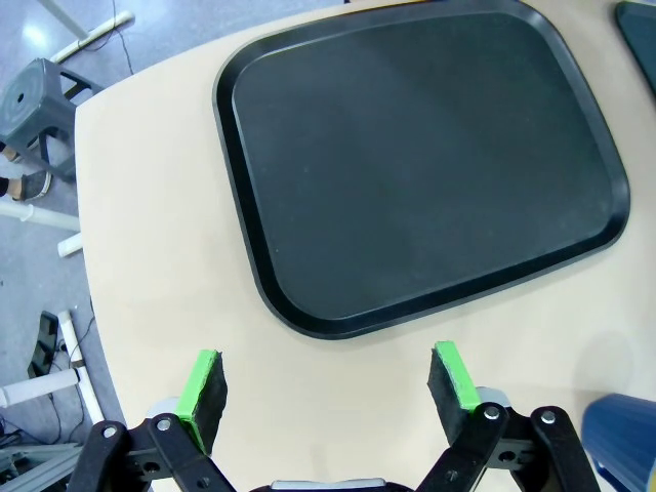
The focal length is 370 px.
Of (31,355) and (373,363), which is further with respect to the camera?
(31,355)

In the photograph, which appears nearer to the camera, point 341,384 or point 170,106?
point 341,384

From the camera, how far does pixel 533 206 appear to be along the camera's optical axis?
27.4 centimetres

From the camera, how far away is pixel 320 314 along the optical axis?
277 millimetres

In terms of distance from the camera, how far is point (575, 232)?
0.270 m

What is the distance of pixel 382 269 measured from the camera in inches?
10.91

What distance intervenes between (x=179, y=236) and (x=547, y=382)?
1.100 feet

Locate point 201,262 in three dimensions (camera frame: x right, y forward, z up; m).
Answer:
(-0.102, 0.290, -0.009)

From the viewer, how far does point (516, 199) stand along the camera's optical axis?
27.5cm

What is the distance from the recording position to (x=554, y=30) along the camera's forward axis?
0.912 ft

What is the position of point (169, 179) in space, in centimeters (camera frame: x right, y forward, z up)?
(-13.6, 29.8, 6.2)

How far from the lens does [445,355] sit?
0.396 feet

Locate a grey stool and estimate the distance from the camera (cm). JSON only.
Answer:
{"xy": [36, 103], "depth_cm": 86.4}

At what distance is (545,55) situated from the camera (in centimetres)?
28.5

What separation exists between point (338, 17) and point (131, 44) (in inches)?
59.14

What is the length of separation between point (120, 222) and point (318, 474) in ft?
0.906

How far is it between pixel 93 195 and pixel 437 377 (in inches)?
13.08

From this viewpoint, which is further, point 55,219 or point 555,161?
point 55,219
